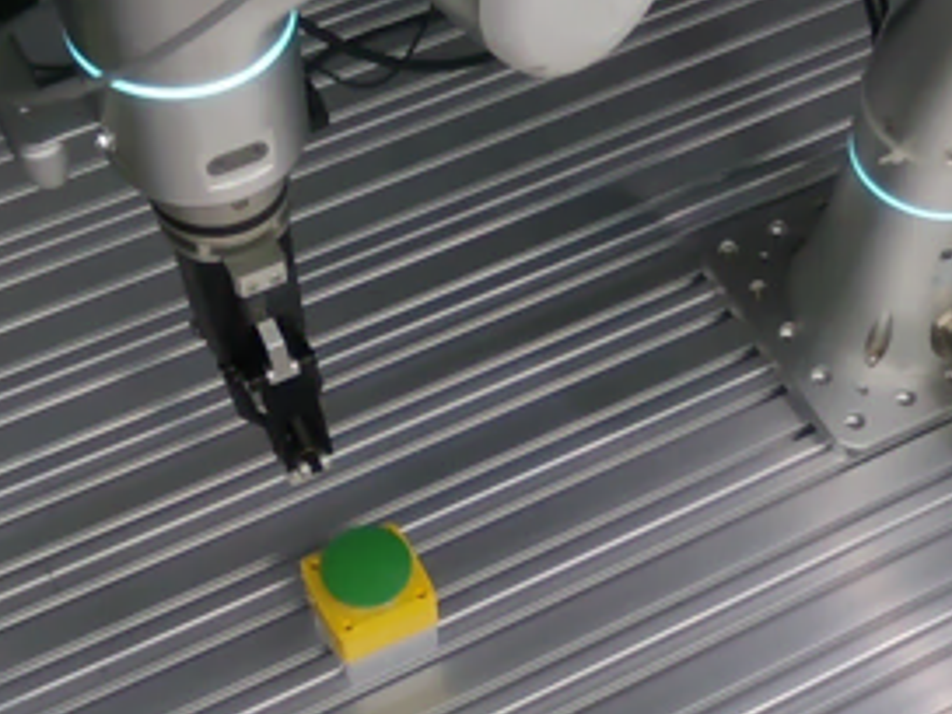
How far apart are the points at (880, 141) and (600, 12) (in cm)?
46.8
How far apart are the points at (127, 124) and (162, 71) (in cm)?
4.5
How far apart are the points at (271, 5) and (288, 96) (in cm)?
5.6
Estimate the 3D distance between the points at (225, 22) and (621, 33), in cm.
16.3
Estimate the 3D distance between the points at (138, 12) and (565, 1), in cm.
17.0
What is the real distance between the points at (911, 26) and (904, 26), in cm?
0.9
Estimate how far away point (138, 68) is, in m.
0.670
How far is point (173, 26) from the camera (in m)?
0.651
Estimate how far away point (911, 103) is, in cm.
101.8
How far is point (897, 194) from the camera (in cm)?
108.1
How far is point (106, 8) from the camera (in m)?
0.644
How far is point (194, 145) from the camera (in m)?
0.711
